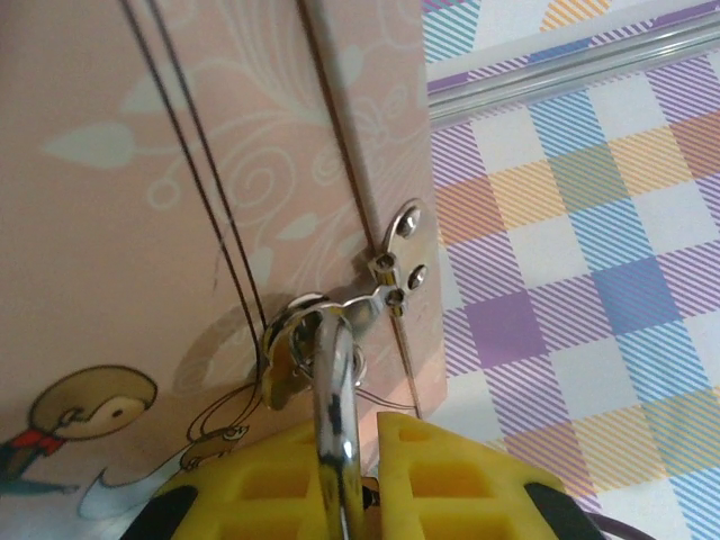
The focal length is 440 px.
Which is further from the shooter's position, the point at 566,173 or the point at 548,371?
the point at 566,173

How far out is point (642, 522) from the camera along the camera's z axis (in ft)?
1.722

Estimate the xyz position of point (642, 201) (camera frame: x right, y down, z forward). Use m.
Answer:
(0.403, -0.097, 0.608)

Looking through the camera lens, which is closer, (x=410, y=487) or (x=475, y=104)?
(x=410, y=487)

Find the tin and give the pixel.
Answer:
(135, 203)

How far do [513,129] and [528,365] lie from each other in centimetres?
34.4

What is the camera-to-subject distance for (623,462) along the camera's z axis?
541mm

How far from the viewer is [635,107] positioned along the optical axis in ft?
2.096

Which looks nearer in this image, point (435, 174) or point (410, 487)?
point (410, 487)

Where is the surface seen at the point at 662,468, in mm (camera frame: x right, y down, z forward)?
(378, 241, 535)

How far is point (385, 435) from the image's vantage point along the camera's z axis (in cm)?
8.0

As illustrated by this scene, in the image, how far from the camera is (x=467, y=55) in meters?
0.591

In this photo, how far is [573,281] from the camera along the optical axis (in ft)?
1.962

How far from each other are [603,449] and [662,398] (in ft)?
0.323

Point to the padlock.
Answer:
(333,377)

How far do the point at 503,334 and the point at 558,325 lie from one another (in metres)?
0.073

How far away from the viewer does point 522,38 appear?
22.99 inches

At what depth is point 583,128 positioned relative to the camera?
64.3cm

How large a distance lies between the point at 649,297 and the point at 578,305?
9.1cm
